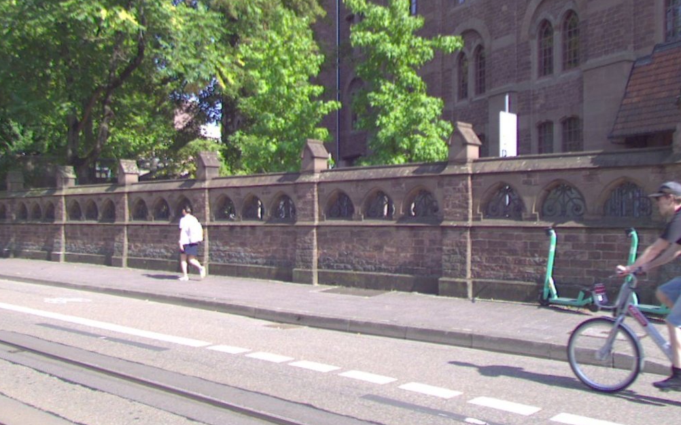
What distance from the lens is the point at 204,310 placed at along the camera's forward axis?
38.4 feet

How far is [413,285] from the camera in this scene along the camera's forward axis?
12016mm

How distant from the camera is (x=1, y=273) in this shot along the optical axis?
18352 mm

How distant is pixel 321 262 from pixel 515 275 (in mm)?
4145

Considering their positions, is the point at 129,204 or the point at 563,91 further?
the point at 563,91

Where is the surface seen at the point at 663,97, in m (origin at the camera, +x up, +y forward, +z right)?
(3.02, 18.40, 8.70)

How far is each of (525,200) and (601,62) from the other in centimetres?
1179

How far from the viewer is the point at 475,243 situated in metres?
11.3

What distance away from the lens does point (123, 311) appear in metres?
11.2

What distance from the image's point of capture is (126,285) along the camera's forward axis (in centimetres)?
1446

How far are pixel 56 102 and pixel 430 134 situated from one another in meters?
12.9

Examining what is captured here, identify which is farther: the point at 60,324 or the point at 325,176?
the point at 325,176

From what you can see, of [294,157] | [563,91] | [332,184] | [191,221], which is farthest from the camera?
[563,91]

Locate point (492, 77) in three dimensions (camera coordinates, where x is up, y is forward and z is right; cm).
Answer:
(493, 2568, 574)

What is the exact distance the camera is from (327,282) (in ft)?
43.7

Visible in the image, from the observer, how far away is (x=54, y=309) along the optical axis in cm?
1137

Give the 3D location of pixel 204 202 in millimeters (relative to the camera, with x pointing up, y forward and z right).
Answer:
(216, 15884, -3181)

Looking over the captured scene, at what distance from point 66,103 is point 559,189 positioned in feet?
54.2

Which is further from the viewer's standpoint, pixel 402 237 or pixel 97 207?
pixel 97 207

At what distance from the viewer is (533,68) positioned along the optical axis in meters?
24.2

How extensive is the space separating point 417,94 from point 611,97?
881cm

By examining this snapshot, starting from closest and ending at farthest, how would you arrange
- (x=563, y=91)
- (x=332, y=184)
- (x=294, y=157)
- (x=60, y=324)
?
(x=60, y=324)
(x=332, y=184)
(x=294, y=157)
(x=563, y=91)

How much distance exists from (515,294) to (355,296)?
2753 millimetres
